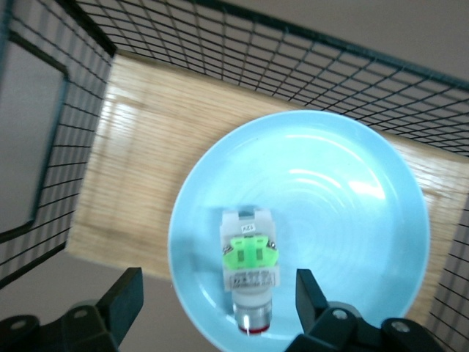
Moving the red button over to the plate at [351, 221] requires a horizontal shift in the frame to the right.
Gripper direction (vertical, image) to get closer to the plate at [351, 221]: up.
The answer for where the red button is vertically in the image relative to the plate at [351, 221] is down.
